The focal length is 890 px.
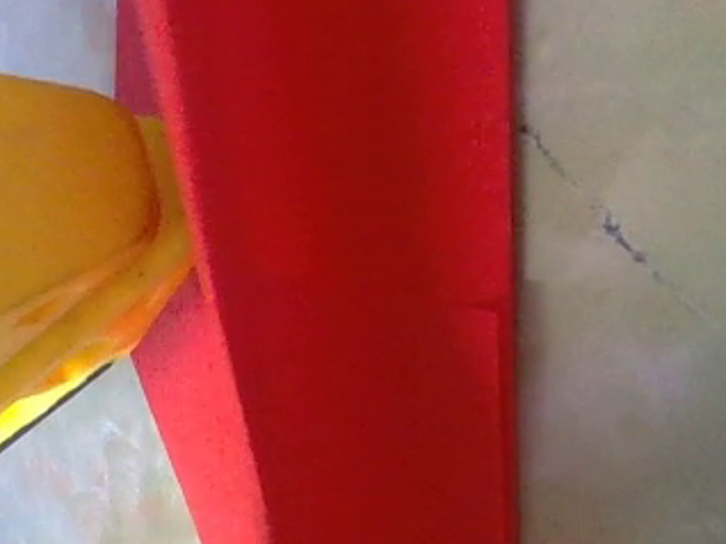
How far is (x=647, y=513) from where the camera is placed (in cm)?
7.0

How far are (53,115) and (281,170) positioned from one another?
0.071 feet

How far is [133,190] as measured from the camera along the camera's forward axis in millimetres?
85

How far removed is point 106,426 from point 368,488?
10.9 cm

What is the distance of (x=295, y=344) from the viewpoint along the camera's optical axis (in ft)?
0.29

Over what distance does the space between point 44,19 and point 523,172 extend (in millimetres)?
167

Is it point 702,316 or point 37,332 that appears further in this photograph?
point 37,332

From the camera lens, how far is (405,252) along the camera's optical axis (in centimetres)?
8.4

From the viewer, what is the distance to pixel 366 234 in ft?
0.28

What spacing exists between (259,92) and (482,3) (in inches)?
0.84

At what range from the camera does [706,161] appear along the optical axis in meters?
0.07

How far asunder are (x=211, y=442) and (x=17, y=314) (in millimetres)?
55

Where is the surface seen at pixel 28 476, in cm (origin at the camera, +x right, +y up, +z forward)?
(-9.5, -5.8, 24.1)

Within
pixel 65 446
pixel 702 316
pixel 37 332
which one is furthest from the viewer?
pixel 65 446

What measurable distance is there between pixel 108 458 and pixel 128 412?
0.74 inches

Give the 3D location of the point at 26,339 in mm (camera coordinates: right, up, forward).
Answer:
(-34, -7, 88)

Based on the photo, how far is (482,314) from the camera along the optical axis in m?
0.08

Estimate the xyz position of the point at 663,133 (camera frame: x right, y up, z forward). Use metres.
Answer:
(0.022, 0.010, 0.069)

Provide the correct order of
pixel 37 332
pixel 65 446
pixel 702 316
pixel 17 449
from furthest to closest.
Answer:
pixel 17 449, pixel 65 446, pixel 37 332, pixel 702 316

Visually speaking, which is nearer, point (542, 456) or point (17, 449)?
point (542, 456)

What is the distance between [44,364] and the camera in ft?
0.33

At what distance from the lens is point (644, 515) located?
0.231ft

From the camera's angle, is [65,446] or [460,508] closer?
[460,508]
